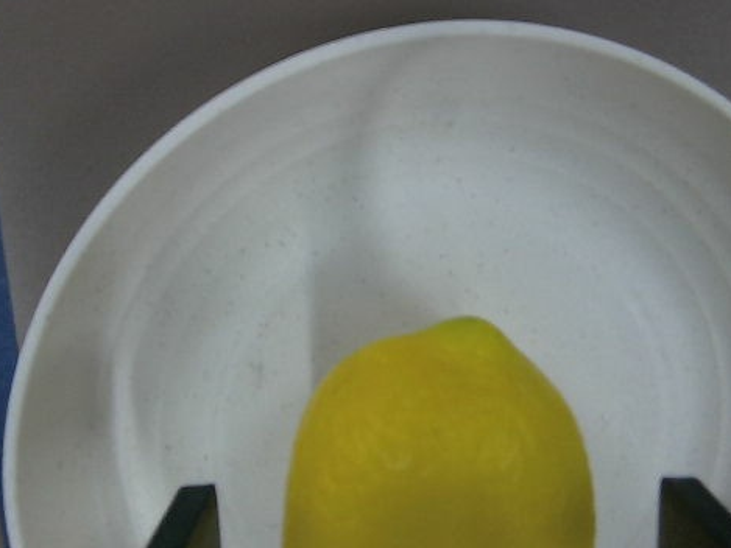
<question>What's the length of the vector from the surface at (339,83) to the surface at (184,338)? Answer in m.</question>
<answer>0.071 m</answer>
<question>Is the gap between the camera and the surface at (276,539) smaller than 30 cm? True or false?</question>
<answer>True</answer>
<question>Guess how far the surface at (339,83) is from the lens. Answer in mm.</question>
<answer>151 mm</answer>
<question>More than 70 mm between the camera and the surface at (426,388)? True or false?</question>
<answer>True</answer>
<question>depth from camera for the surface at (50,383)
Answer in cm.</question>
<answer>15.6 cm</answer>
